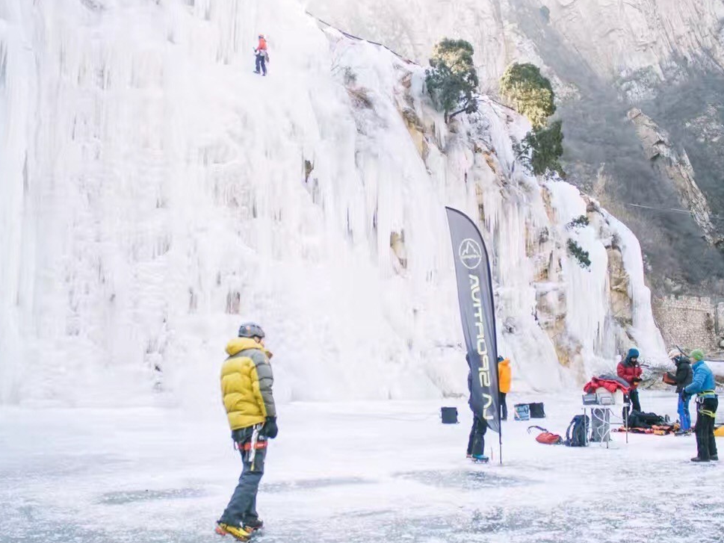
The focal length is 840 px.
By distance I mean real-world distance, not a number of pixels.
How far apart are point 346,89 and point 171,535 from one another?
2005 centimetres

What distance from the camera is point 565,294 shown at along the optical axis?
96.4 ft

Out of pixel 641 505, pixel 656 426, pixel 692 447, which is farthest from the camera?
pixel 656 426

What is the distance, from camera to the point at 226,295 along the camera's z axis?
18159 millimetres

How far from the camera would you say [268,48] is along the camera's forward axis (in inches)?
855

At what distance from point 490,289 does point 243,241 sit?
11246mm

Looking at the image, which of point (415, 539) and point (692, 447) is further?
point (692, 447)

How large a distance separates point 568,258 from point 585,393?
18.9 meters

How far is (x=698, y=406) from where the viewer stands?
8911 mm

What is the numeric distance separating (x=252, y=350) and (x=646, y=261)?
56.8 m

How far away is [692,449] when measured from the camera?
1019 centimetres

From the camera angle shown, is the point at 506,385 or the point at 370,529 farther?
the point at 506,385

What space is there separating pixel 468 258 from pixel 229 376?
3.88m

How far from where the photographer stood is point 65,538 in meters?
4.96

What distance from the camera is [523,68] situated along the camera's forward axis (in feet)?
123

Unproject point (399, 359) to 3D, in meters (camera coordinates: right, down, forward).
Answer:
(0.94, 2.23, 21.25)

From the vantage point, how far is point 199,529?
5.28 meters

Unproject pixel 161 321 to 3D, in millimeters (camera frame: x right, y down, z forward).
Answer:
(-4122, 1030, 17239)

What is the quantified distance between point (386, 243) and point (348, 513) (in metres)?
16.6

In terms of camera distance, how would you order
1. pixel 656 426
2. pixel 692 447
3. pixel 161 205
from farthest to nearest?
pixel 161 205 > pixel 656 426 > pixel 692 447

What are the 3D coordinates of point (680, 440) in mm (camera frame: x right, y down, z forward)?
(4306, 2284, 11391)

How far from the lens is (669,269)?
61.7m

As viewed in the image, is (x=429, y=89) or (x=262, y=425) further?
(x=429, y=89)
